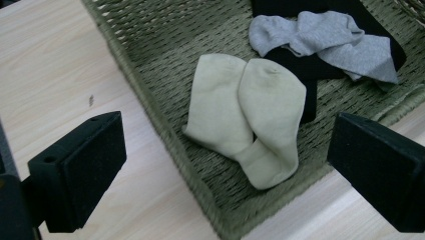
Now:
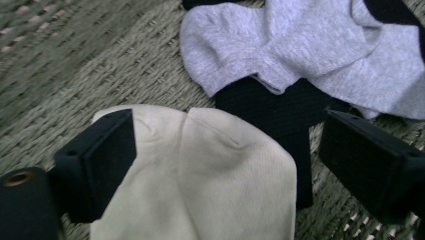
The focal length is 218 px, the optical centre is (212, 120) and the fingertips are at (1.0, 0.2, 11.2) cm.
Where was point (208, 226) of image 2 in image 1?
[253, 114]
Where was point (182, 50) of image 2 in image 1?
[250, 34]
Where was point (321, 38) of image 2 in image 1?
[326, 32]
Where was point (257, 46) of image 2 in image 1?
[290, 33]
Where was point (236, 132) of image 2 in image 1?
[274, 70]
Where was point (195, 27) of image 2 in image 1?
[259, 21]
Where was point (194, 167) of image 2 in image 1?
[249, 84]
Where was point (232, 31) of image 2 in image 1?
[277, 25]
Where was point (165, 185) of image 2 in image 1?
[231, 93]
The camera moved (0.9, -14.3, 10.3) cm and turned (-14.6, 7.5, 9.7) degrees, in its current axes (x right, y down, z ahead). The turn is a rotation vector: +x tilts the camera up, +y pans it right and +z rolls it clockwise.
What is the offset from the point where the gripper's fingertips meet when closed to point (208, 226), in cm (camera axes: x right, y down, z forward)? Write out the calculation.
In image 1: (253, 114)
Lens distortion: small
With the camera's turn undone = (253, 114) rotated by (14.6, -7.5, -9.7) degrees = (219, 53)
Shift in y = 53 - 226 = -173 px
Pixels from centre = 53 - 120 = -67 px
Depth = (focal length · move down - pixels from centre · move ahead) / shift = (218 · (-14.3) - (-67) · 10.3) / (-173) = (-3117.4 - (-690.1)) / (-173) = -2427.3 / (-173) = 14.0 cm
Right of the camera = (x - centre x) · depth / focal length = (208 - 212) · 14.0 / 218 = -0.3 cm
Down from the camera = (y - centre y) · depth / focal length = (226 - 120) · 14.0 / 218 = 6.8 cm
Offset = (right, down, depth) - fingertips = (-0.3, 6.8, 14.0) - (1.0, 0.2, 11.2) = (-1.3, 6.6, 2.8) cm
Would the fingertips close on that exact spot? no
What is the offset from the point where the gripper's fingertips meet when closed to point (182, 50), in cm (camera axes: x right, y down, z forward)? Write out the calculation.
In image 1: (250, 34)
Lens distortion: small
With the camera's turn undone = (250, 34) rotated by (14.6, -7.5, -9.7) degrees = (202, -41)
Shift in y = -41 - 50 = -91 px
Pixels from centre = -41 - 120 = -161 px
Depth = (focal length · move down - pixels from centre · move ahead) / shift = (218 · (-14.3) - (-161) · 10.3) / (-91) = (-3117.4 - (-1658.3)) / (-91) = -1459.1 / (-91) = 16.0 cm
Right of the camera = (x - centre x) · depth / focal length = (182 - 212) · 16.0 / 218 = -2.2 cm
Down from the camera = (y - centre y) · depth / focal length = (50 - 120) · 16.0 / 218 = -5.1 cm
Offset = (right, down, depth) - fingertips = (-2.2, -5.1, 16.0) - (1.0, 0.2, 11.2) = (-3.2, -5.3, 4.8) cm
Would the fingertips close on that exact spot? no
